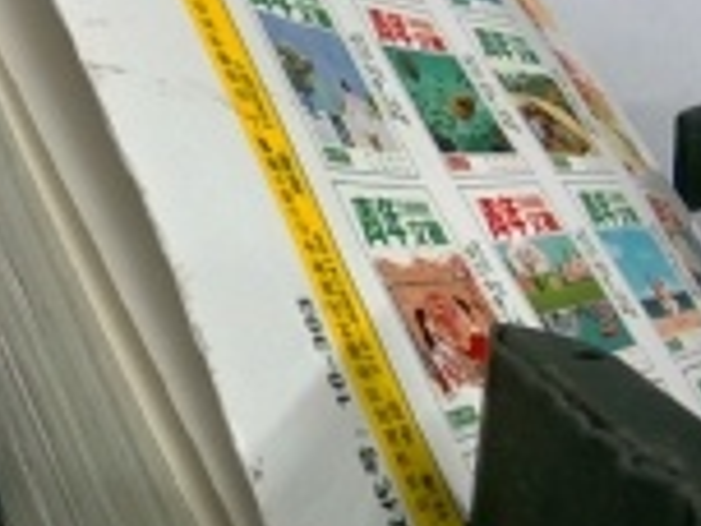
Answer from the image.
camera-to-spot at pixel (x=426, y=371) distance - 12.1 centimetres
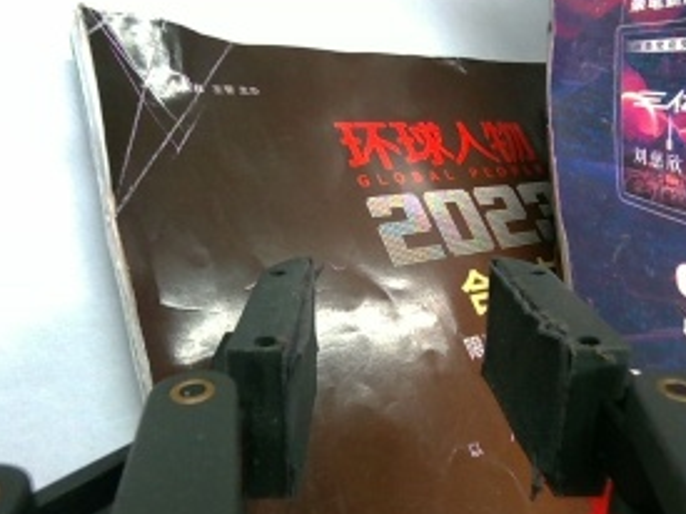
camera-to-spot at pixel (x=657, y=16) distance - 15.4 centimetres
